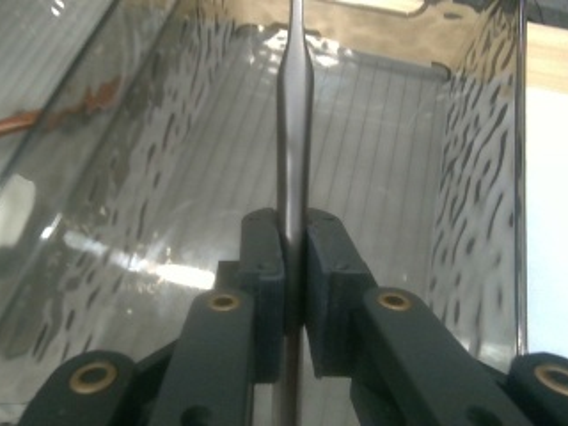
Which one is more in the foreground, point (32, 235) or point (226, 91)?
Point (32, 235).
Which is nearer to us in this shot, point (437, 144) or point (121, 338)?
Point (121, 338).
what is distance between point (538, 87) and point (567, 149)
Approx. 4.8 centimetres.
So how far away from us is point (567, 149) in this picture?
Approx. 24.7 centimetres.
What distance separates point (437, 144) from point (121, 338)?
Approx. 20.4 centimetres.
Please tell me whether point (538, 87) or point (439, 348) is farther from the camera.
Point (538, 87).
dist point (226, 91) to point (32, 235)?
Approx. 14.2 centimetres.
